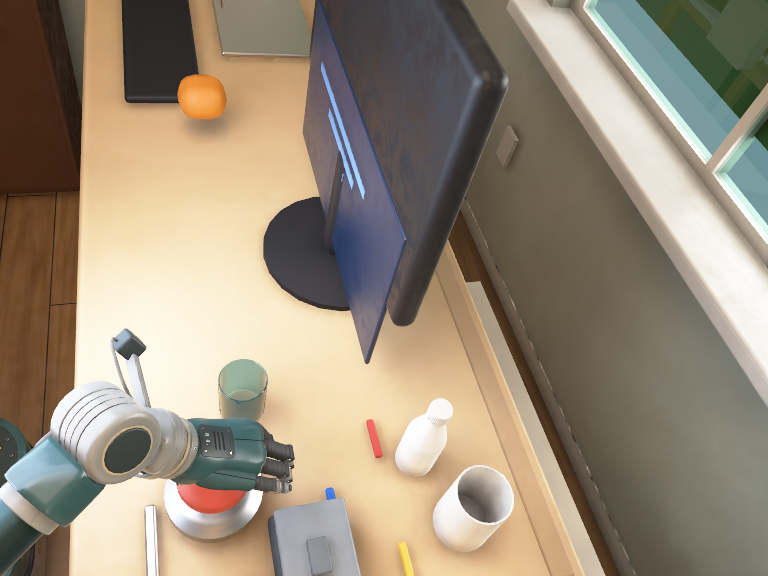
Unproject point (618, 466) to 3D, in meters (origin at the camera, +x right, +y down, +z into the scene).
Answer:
(0.598, 0.455, 1.622)

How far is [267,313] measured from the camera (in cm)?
103.1

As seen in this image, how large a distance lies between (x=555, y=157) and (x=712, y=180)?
50.3 cm

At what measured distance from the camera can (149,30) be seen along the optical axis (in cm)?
140.8

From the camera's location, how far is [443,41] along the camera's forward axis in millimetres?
590

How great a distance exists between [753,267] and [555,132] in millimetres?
706

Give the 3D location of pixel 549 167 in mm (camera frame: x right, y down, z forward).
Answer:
(469, -342, 1803)

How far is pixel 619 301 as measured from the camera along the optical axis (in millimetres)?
1563

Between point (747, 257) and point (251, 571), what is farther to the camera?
point (747, 257)

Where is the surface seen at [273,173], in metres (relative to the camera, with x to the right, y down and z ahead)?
(-0.214, -0.222, 1.232)

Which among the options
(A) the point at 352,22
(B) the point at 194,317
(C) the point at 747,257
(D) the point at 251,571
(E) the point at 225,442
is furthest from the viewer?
(C) the point at 747,257

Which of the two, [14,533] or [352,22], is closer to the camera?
[14,533]

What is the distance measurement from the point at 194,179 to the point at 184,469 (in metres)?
0.705

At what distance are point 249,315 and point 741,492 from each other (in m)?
1.020

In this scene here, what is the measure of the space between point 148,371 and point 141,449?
407 mm

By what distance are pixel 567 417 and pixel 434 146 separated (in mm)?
1383

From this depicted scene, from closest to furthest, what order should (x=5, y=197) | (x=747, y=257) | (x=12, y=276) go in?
(x=747, y=257)
(x=12, y=276)
(x=5, y=197)

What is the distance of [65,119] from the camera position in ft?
6.115

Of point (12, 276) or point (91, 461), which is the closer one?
point (91, 461)

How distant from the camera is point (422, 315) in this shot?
1.089 m

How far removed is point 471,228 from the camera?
2304mm

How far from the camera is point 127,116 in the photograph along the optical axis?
4.107 feet

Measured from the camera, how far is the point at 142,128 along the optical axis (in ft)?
4.065
